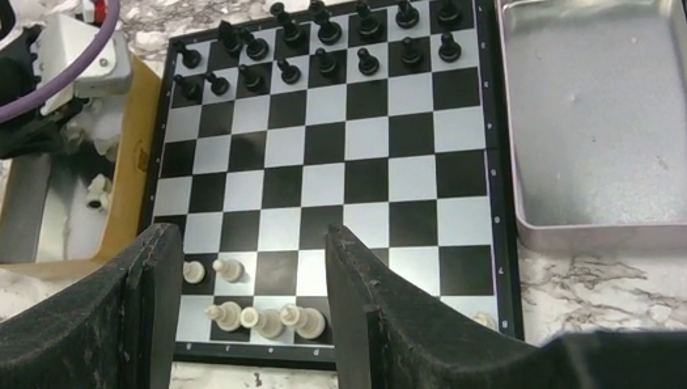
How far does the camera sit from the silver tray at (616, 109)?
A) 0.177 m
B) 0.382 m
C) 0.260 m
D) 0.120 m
B)
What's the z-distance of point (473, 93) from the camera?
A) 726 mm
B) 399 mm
B)
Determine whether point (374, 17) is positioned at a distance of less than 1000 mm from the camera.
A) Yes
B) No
A)
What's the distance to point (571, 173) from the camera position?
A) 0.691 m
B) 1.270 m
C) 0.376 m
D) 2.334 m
C)
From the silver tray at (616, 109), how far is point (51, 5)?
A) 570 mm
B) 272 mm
A)
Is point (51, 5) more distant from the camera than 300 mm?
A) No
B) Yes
B)
